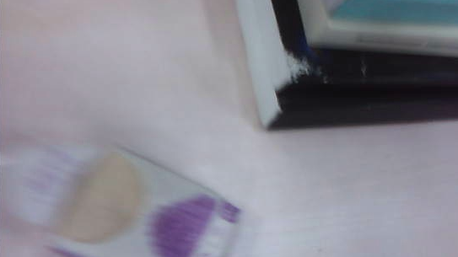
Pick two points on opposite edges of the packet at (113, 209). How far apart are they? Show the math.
Real size ~ 11.1 cm
Edge pixels: (20, 171), (225, 256)
Size in pixels = sqrt((225 - 20)**2 + (256 - 171)**2) = 222 px
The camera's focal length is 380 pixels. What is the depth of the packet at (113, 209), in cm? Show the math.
Depth = focal length * real size / size in pixels = 380 * 11.1 / 222 = 19.0 cm
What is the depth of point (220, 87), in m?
0.256
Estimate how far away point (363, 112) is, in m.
0.274
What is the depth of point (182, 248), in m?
0.186
